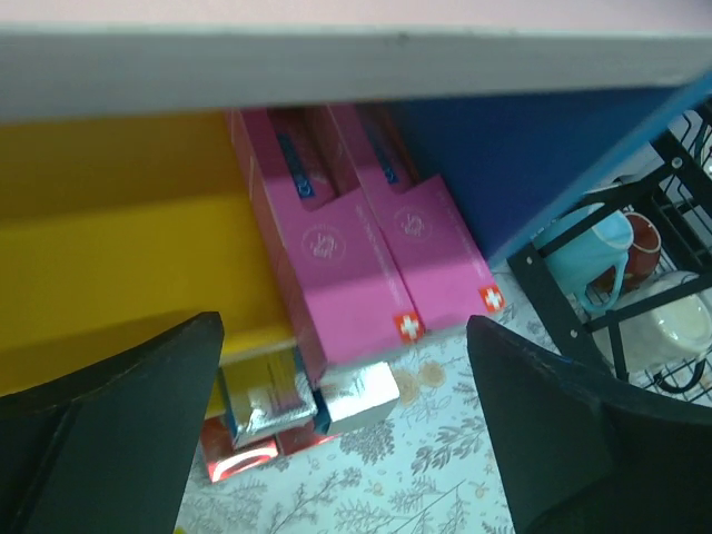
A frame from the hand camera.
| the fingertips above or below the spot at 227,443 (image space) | above |
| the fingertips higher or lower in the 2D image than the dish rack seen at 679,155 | lower |
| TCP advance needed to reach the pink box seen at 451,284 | 1.7 cm |
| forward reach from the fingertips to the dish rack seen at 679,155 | 21.8 cm |
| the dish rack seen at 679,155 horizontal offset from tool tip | right 27.2 cm |
